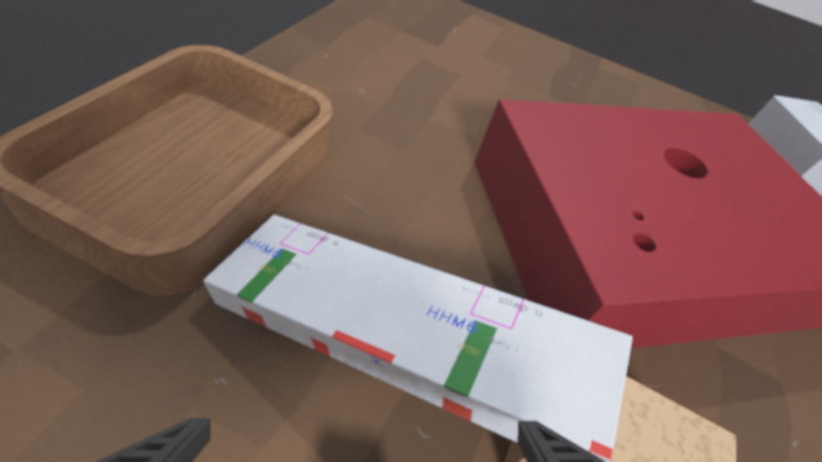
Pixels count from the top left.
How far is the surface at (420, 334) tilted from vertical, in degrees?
75 deg
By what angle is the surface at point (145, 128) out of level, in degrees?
0 deg
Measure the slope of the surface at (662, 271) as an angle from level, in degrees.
0 deg
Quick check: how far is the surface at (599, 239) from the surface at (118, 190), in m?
0.24 metres
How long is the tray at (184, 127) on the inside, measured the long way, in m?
0.13 metres
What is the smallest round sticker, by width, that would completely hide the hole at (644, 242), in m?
0.01 metres
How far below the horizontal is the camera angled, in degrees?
49 deg
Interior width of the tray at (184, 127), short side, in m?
0.10 metres
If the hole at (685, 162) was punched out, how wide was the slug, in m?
0.03 metres
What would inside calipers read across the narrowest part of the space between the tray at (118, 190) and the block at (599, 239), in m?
0.10 metres
